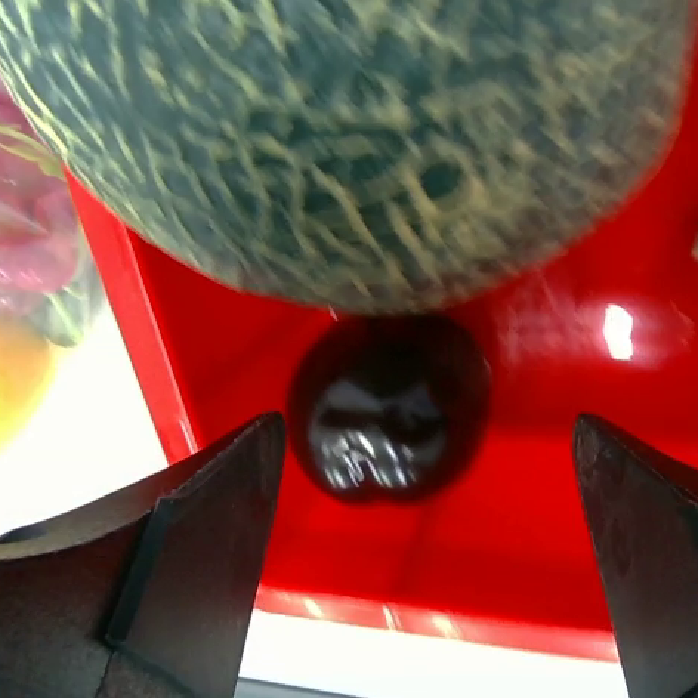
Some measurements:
The direction the food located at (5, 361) must move sideways to be horizontally centred in the image is right.
The side of the image the food must move toward to reach the netted green melon is the right.
versus the food, the netted green melon in camera depth: closer
Toward the food, the netted green melon must move in the image in this vertical direction: down.
